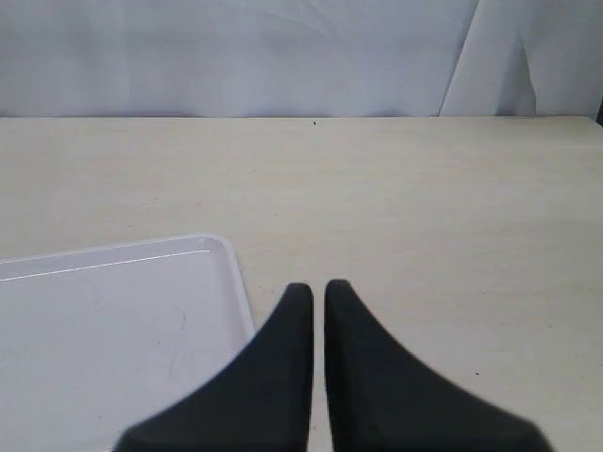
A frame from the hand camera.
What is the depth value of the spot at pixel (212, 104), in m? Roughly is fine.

Estimated at 0.68 meters.

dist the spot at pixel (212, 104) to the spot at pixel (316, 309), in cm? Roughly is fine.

Just about 61 centimeters.

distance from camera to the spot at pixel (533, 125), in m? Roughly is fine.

Around 0.73 meters.

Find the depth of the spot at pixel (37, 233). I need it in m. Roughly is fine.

Its depth is about 0.44 meters.

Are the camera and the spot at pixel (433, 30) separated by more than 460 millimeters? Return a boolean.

True

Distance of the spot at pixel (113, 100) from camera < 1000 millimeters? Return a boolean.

True

